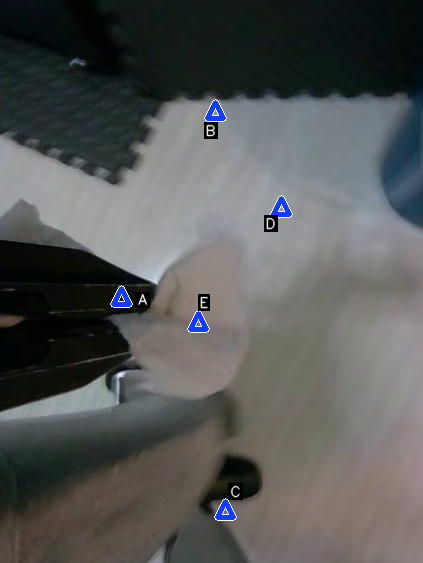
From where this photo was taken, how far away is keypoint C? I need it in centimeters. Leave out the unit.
55.2
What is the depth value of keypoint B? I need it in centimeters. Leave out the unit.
65.4
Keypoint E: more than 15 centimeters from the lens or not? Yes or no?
no
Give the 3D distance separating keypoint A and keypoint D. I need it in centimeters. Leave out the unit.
56.1
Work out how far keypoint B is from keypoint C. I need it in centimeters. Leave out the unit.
67.2
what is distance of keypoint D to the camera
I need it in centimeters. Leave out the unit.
60.9
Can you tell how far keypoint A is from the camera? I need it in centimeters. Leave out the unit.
8.2
